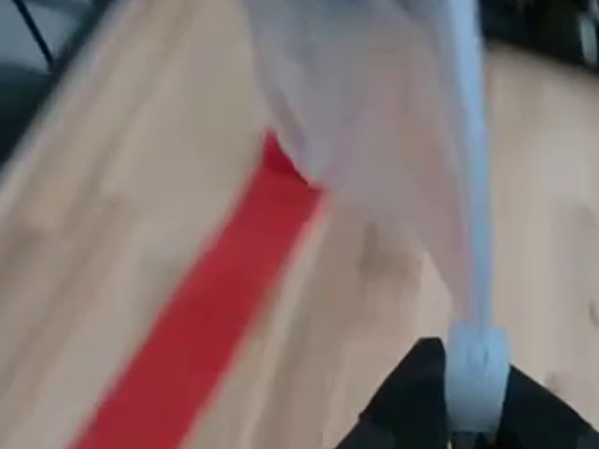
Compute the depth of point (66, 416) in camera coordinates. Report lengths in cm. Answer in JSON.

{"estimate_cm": 33.2}

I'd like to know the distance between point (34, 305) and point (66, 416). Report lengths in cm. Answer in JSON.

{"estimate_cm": 7.0}

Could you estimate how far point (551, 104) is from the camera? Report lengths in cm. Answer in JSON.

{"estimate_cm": 52.3}

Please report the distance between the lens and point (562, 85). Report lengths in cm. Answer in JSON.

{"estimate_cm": 53.8}

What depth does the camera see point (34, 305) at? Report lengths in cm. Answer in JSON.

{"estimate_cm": 36.6}

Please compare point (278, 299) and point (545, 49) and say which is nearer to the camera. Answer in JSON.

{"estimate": "point (278, 299)"}

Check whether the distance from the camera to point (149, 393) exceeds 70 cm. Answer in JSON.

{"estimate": false}

